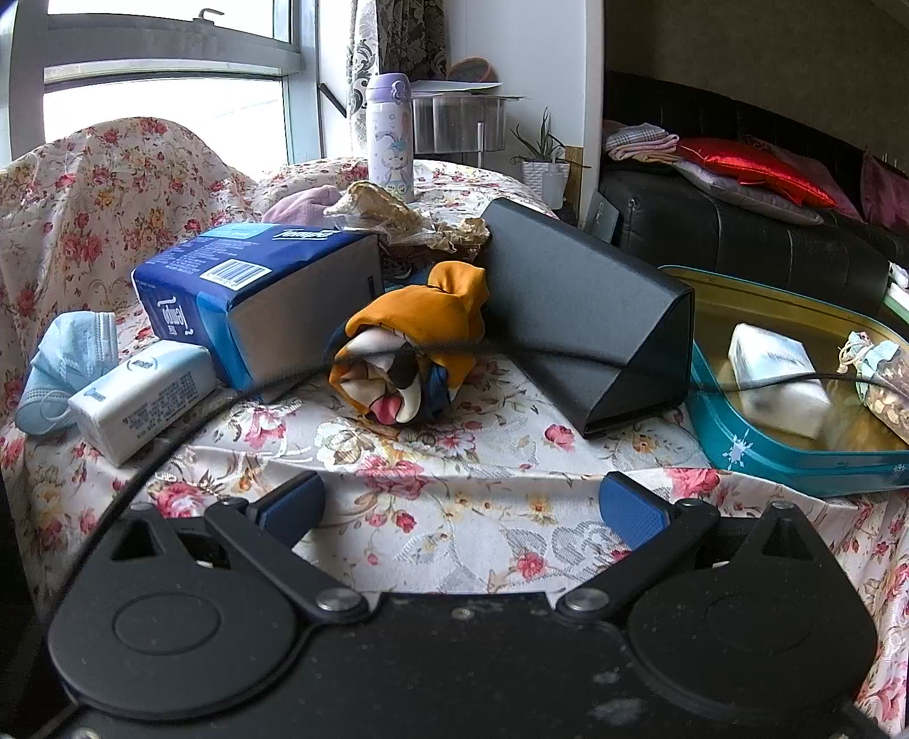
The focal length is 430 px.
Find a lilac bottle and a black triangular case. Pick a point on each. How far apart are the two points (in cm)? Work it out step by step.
Lilac bottle: at (390, 136), depth ≈ 48.5 cm
Black triangular case: at (579, 307), depth ≈ 18.2 cm
Difference in the image plane ≈ 31.8 cm
Depth difference = 48.5 - 18.2 = 30.3 cm
Distance = √(difference in the image plane² + depth difference²) = √(31.8² + 30.3²) = 43.9 cm
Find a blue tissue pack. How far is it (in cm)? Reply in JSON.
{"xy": [255, 296], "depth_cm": 16.3}
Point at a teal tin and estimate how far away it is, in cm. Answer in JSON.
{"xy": [796, 455], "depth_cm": 13.1}
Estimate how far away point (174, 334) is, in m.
0.216
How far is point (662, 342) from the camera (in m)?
0.155
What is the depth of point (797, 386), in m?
0.169
